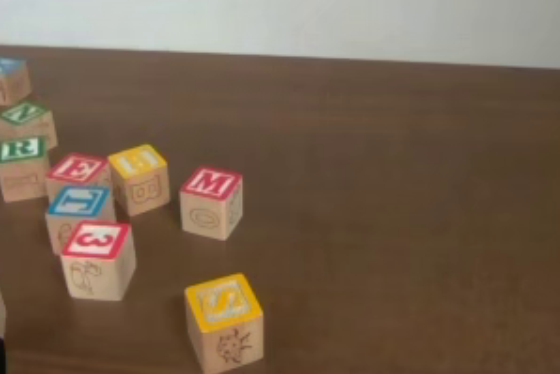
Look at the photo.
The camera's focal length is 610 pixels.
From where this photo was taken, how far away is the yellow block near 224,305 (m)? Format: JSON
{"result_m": 0.290}

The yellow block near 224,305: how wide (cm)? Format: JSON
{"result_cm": 2.9}

